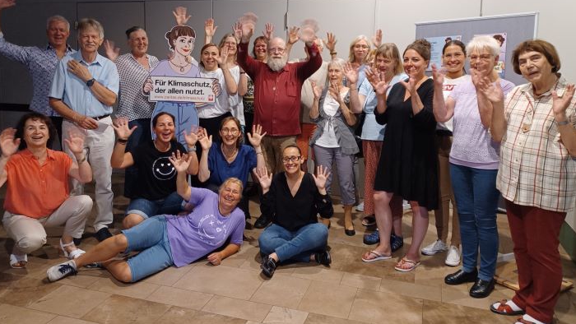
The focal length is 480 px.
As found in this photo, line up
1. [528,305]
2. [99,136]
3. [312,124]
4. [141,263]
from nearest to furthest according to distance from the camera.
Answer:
[528,305] → [141,263] → [99,136] → [312,124]

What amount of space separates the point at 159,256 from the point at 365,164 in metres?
1.77

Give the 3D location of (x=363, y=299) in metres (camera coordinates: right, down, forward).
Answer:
(0.44, 0.81, 2.81)

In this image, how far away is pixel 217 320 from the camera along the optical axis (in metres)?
2.54

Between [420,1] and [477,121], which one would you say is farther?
[420,1]

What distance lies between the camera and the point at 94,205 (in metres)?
4.74

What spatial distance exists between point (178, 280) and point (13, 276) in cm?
105

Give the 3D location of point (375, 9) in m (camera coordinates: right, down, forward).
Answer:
(0.89, -1.54, 4.87)

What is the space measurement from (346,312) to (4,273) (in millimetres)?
2190

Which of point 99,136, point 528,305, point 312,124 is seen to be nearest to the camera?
point 528,305

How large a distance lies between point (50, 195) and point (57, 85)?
3.08ft

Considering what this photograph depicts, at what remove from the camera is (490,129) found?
8.48 ft

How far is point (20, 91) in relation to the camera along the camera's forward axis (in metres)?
6.56

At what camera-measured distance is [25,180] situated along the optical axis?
124 inches

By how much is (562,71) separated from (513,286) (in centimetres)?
238

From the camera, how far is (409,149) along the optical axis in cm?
307

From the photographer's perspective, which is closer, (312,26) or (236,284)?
(236,284)

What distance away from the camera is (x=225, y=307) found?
2.69m

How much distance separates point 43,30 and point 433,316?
19.5 ft

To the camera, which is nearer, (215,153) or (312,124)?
(215,153)

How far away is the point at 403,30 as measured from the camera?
4823 millimetres

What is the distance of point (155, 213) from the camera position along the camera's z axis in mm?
3590

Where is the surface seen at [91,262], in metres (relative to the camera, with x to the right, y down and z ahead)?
(-1.24, 0.64, 3.05)
